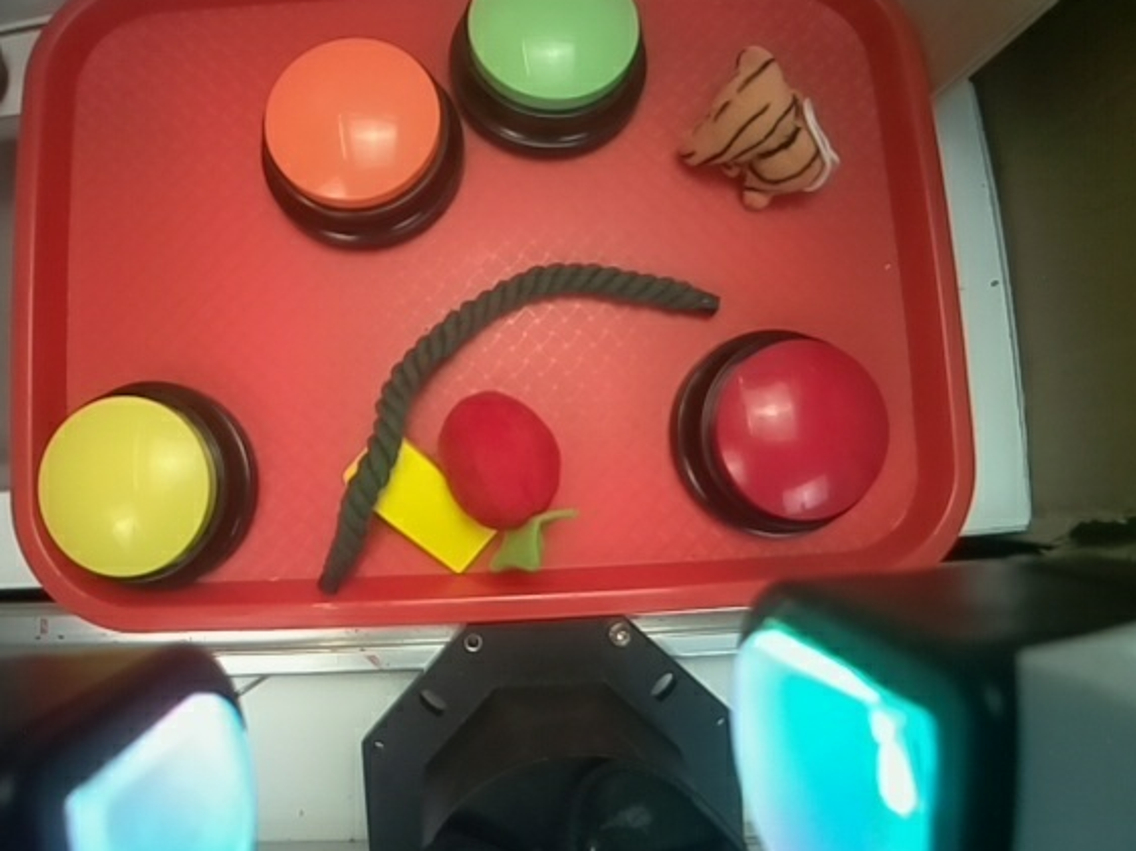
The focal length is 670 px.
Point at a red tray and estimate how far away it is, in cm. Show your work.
Location: (162, 267)
Endpoints: (16, 297), (954, 273)
Apparent size = sqrt((954 - 16)^2 + (297 - 273)^2) = 938 px
Physical size: about 40.7 cm
Distance = focal length * physical size / apparent size = 670 * 40.7 / 938 = 29.1 cm
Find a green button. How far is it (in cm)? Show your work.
Location: (553, 19)
Endpoints: (469, 32), (638, 32)
Apparent size = 638 - 469 = 169 px
Physical size: about 6.9 cm
Distance = focal length * physical size / apparent size = 670 * 6.9 / 169 = 27.4 cm
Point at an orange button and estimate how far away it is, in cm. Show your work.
Location: (356, 115)
Endpoints: (265, 124), (440, 124)
Apparent size = 440 - 265 = 175 px
Physical size: about 7.0 cm
Distance = focal length * physical size / apparent size = 670 * 7.0 / 175 = 26.8 cm
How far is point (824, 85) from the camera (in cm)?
29.8
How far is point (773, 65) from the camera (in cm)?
25.7
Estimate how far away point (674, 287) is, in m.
0.28
